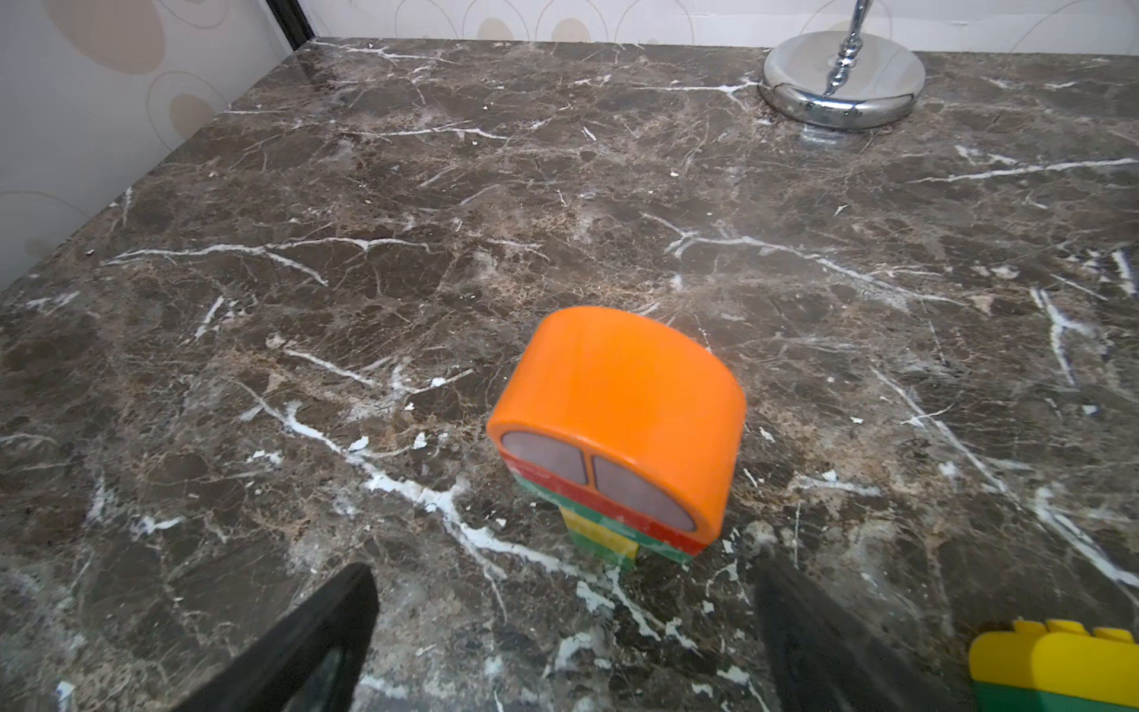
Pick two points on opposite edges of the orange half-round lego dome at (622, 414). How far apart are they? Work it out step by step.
True size ≈ 5.5 cm
Edge pixels: (514, 372), (735, 459)
Size in the image = √((735 - 514)² + (459 - 372)²) = 238 px
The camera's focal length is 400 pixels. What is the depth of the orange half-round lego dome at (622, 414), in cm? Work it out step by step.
Distance from the camera = focal length × true size / size in the image = 400 × 5.5 / 238 = 9.2 cm
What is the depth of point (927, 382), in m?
0.240
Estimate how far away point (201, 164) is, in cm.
43.7
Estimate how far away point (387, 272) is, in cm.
32.7
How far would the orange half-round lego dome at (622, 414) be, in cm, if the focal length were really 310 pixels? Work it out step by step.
Distance from the camera = focal length × true size / size in the image = 310 × 5.5 / 238 = 7.2 cm
